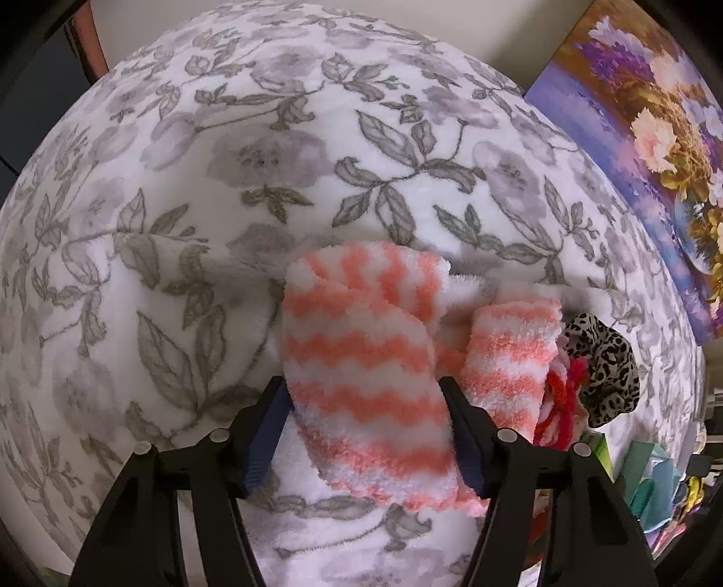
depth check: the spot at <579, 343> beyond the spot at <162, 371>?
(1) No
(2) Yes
2
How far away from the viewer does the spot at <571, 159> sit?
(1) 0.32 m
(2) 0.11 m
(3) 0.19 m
3
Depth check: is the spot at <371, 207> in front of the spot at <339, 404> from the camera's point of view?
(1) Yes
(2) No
2
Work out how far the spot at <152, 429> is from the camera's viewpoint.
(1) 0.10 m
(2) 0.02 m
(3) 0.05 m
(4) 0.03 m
1
